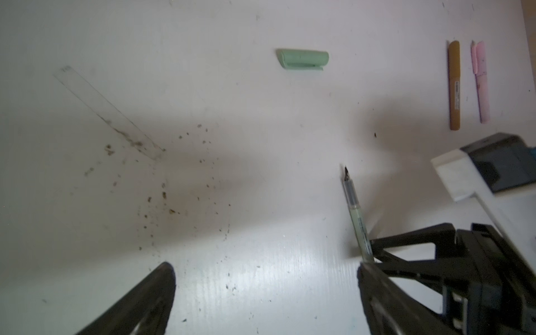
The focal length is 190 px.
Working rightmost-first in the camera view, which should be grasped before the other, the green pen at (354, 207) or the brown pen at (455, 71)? the brown pen
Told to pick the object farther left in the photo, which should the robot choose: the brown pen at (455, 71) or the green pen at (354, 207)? the green pen
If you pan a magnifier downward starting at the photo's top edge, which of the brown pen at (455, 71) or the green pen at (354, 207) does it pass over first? the brown pen
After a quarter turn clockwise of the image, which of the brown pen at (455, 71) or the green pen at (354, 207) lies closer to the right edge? the brown pen
